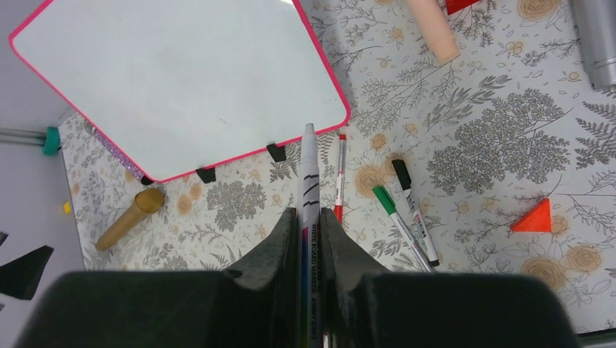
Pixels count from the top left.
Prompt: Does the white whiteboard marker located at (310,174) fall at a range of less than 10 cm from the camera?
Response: No.

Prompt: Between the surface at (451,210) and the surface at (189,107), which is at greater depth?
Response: surface at (189,107)

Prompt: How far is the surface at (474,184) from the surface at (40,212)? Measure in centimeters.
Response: 99.3

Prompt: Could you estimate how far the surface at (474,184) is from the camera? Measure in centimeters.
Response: 37.3

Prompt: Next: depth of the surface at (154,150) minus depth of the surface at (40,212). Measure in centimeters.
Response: -26.1

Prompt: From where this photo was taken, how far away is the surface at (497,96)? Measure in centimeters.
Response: 36.5

